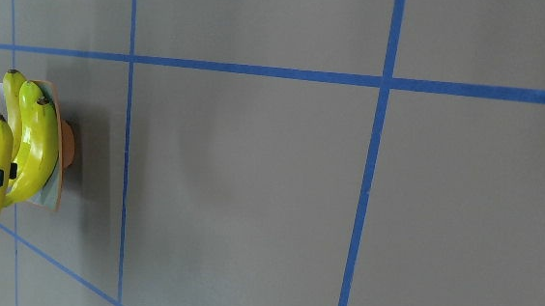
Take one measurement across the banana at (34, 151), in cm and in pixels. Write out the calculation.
Physical size ≈ 17.5 cm
Opposite edges: (28, 198), (42, 97)
Size in pixels = sqrt((42 - 28)^2 + (198 - 97)^2) = 102 px
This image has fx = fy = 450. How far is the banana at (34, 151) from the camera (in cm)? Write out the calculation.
Distance = focal length * physical size / size in pixels = 450 * 17.5 / 102 = 77.2 cm
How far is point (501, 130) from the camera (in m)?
0.358
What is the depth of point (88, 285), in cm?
81.3
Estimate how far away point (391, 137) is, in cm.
41.7
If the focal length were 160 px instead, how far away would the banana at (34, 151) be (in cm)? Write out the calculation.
Distance = focal length * physical size / size in pixels = 160 * 17.5 / 102 = 27.5 cm
